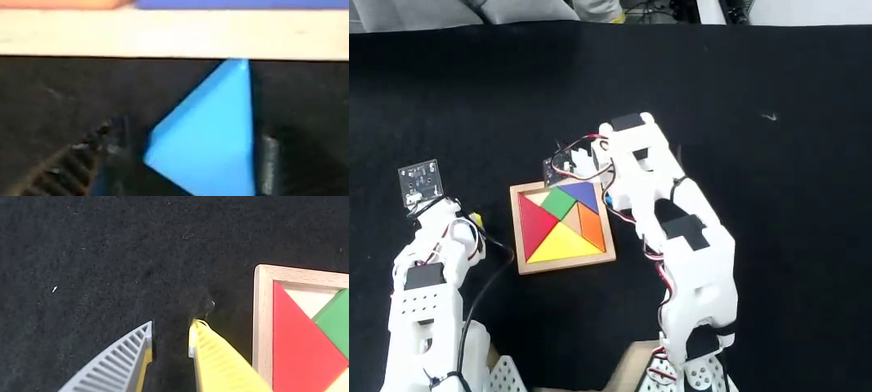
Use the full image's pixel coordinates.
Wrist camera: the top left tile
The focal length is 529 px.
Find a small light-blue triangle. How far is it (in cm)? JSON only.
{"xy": [211, 146], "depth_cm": 12.8}
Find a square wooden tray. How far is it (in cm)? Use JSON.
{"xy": [149, 32], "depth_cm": 11.7}
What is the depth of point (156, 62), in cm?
12.2
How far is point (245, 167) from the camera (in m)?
0.130
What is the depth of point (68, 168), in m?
0.110
